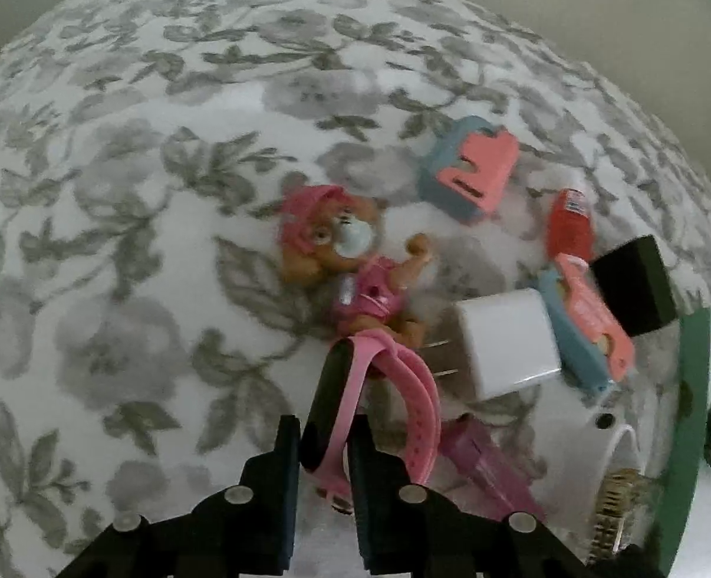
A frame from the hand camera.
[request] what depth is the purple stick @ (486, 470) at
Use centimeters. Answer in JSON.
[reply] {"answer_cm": 12.0}
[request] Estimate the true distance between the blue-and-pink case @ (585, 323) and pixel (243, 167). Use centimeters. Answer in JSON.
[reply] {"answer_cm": 19.1}
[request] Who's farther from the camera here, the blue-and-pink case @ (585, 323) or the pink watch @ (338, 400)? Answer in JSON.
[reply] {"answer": "blue-and-pink case"}
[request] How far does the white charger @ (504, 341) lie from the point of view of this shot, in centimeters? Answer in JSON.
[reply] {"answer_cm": 13.6}
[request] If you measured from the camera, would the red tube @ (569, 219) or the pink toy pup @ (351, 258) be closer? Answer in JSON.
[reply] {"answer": "pink toy pup"}
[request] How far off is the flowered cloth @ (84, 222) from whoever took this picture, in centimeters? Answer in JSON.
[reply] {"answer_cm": 15.8}
